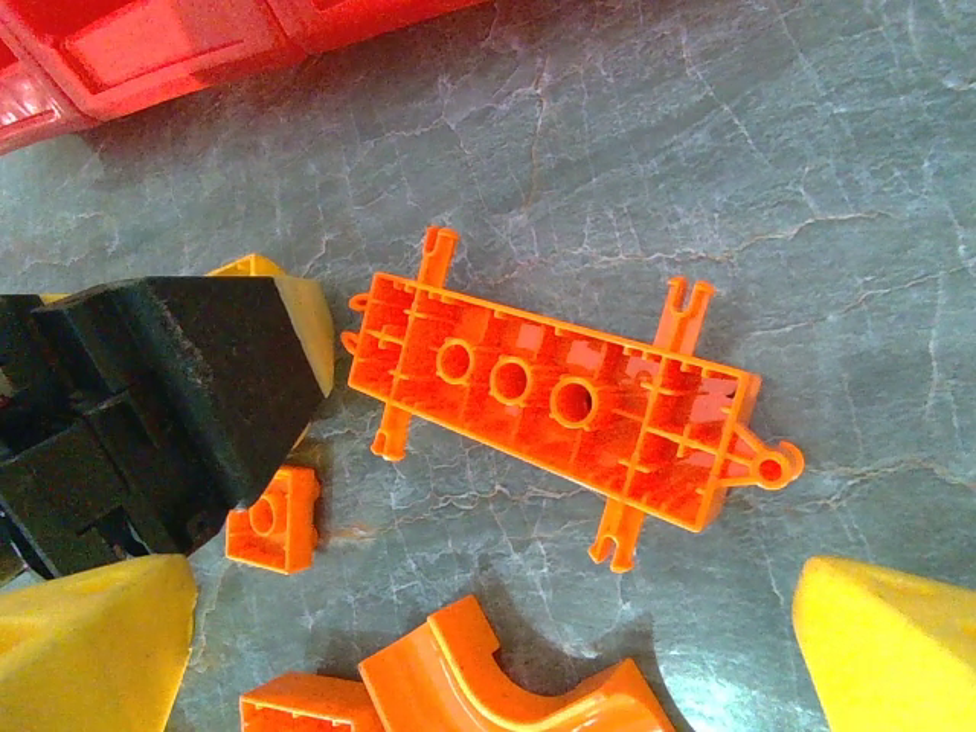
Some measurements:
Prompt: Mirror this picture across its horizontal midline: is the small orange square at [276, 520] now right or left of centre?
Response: left

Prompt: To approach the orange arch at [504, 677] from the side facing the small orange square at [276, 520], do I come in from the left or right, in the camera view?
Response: left

